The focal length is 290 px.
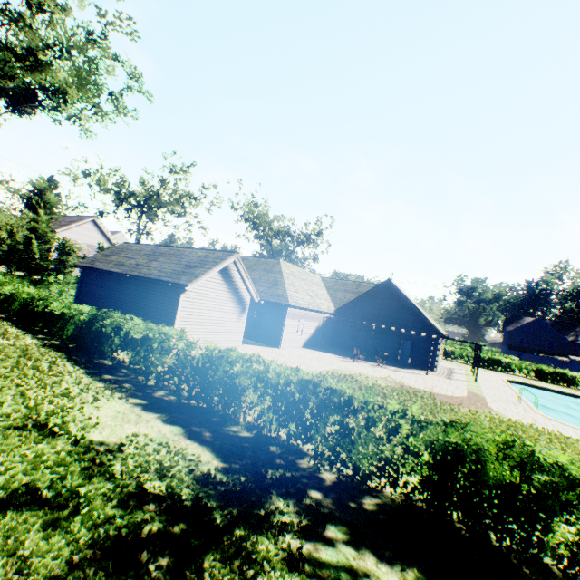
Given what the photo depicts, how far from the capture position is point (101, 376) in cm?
905

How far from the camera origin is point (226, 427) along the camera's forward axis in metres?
7.44

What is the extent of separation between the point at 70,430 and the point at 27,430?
23.7 inches

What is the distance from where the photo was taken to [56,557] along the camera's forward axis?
2.87 m

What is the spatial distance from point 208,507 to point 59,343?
11.1 meters

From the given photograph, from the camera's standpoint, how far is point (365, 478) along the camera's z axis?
18.3ft

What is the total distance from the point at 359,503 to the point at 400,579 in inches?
64.5

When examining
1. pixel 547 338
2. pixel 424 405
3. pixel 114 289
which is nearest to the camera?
pixel 424 405

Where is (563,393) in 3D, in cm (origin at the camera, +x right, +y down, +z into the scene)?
(2763, 1049, 2933)

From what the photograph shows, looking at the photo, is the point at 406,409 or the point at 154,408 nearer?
the point at 406,409

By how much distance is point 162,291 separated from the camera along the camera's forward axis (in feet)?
48.2

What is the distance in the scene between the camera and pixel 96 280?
18.1m

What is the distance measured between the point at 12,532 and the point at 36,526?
0.20 m

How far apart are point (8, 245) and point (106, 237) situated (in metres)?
31.9

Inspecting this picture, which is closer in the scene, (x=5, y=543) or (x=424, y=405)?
(x=5, y=543)

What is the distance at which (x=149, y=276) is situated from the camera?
49.6ft

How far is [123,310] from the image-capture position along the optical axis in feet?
53.1

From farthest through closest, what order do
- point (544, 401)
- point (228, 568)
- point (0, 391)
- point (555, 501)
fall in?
point (544, 401), point (0, 391), point (555, 501), point (228, 568)

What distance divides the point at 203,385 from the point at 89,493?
13.8 feet

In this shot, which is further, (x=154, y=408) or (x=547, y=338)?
(x=547, y=338)

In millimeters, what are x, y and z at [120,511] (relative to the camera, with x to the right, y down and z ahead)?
(-2174, 2835, 3711)

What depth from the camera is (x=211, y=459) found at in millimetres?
5766

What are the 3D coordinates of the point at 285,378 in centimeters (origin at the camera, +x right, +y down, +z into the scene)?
(-10, 217, 711)
